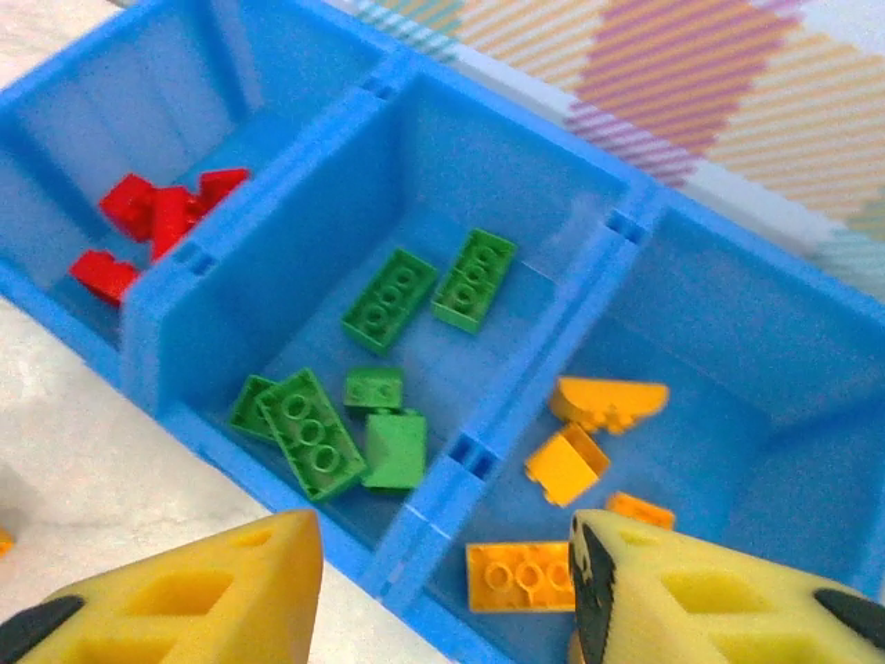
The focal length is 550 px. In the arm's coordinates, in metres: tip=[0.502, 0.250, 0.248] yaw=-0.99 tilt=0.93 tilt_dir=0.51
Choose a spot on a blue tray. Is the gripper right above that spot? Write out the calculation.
Blue tray: pixel (155, 299)
Spot straight below the gripper: (413, 577)
Error right in the picture: about -0.115 m
Error up in the picture: about 0.109 m
Picture right, in the arm's axes = (cos(yaw), sin(yaw)) = (cos(-0.99), sin(-0.99)) = (0.549, -0.836)
Picture up, in the arm's axes = (-sin(yaw), cos(yaw)) = (0.836, 0.549)
Move = error right * picture right + error up * picture up = -0.115 * (0.549, -0.836) + 0.109 * (0.836, 0.549) = (0.028, 0.156) m
Goal = tip + move = (0.502, 0.250) + (0.028, 0.156) = (0.530, 0.406) m
Distance to move = sqrt(0.028^2 + 0.156^2) = 0.158 m
Lined up (within 0.02 m)? 0.158 >= 0.02, so no
